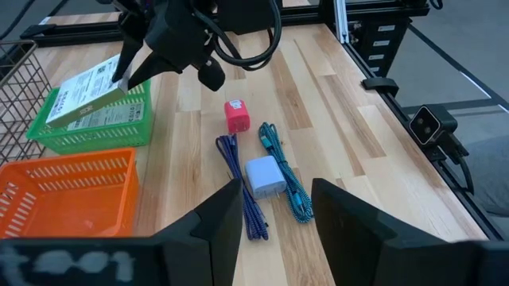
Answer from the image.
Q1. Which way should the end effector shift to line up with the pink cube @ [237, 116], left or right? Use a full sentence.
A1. To grasp the pink cube @ [237, 116], the jaws have to slide left.

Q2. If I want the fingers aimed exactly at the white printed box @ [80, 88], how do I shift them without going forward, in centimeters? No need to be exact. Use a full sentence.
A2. Lining up the fingers on the white printed box @ [80, 88] means moving them 24 cm left and 1 cm up.

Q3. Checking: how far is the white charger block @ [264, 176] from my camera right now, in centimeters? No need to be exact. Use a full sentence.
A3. The photo places the white charger block @ [264, 176] at a depth of 32 cm.

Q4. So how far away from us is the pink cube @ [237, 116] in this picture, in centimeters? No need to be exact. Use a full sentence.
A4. In camera coordinates, the pink cube @ [237, 116] has a depth of 39 cm.

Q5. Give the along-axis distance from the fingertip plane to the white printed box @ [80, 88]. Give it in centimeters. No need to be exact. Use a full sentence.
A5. The gripper's remaining advance to be level with the white printed box @ [80, 88] is 24 cm.

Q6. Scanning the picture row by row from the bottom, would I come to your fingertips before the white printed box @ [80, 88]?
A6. Yes.

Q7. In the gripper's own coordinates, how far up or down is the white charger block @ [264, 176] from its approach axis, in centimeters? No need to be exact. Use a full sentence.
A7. The TCP, moving up or down in the gripper's frame to center on the white charger block @ [264, 176], needs to go 9 cm down.

